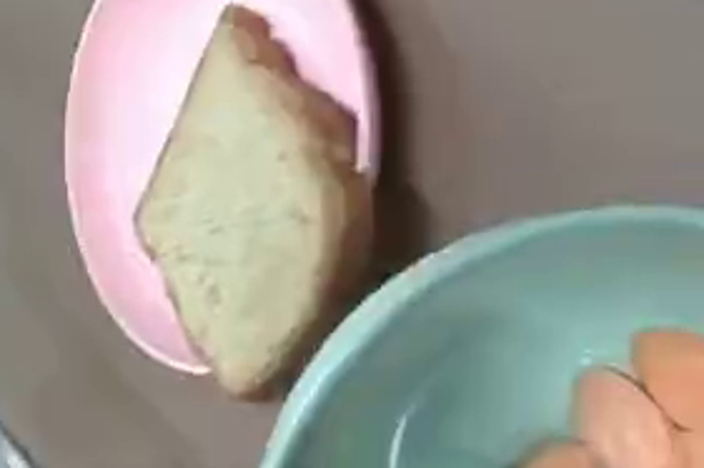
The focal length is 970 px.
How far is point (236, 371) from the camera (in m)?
0.36
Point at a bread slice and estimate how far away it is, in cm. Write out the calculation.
Position in the image: (254, 206)
Endpoints: (201, 353), (312, 87)
Size in pixels = √((312 − 201)² + (353 − 87)²) = 288 px
Actual size ≈ 11.3 cm
Depth = focal length × actual size ÷ size in pixels = 970 × 11.3 ÷ 288 = 38.1 cm
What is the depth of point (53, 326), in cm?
54.6
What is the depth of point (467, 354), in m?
0.17
